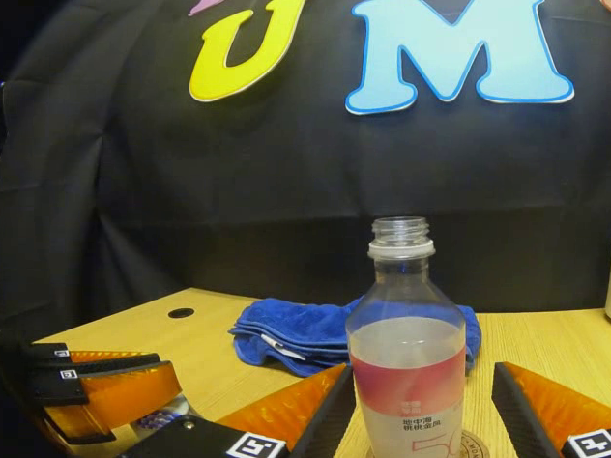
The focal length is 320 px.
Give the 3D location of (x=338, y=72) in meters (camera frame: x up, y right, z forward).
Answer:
(0.303, 0.034, 0.478)

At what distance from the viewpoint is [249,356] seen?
0.370 m

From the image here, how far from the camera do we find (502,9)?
0.323m

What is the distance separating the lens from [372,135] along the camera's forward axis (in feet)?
1.498

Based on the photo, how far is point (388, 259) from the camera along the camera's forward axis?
0.417ft

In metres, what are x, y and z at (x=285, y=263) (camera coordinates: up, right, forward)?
(-0.070, -0.038, 0.574)

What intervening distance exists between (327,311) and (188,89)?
2.141ft

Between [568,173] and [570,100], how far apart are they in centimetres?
13.4

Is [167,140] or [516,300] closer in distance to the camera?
[516,300]

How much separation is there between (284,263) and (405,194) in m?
0.264

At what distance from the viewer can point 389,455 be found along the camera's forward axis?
0.126 metres

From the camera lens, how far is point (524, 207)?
353mm

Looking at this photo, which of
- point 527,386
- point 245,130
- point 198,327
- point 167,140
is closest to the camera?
point 527,386

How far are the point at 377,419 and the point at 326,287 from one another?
1.354ft

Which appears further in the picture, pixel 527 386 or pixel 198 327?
pixel 198 327

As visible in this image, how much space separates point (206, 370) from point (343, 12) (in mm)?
702

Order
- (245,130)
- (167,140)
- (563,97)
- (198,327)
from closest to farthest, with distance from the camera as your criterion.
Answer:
(563,97), (198,327), (245,130), (167,140)

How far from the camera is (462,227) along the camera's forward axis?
40.3 cm

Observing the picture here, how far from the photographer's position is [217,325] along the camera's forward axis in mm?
508

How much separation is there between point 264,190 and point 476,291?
1.363 ft

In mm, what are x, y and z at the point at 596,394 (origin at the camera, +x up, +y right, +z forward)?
(-179, 240, 148)

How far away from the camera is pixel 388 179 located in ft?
1.481

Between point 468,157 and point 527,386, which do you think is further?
point 468,157
